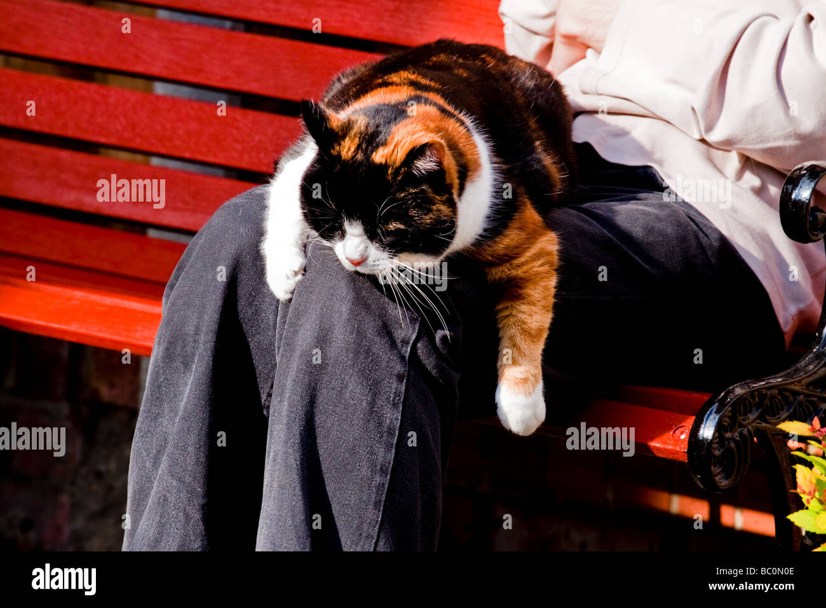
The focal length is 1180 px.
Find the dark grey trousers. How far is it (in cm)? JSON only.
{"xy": [401, 384], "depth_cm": 80.0}
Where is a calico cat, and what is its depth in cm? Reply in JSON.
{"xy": [437, 189], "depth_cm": 86.6}
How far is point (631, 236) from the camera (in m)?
0.953
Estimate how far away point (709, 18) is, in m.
1.002
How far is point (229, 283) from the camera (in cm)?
86.1
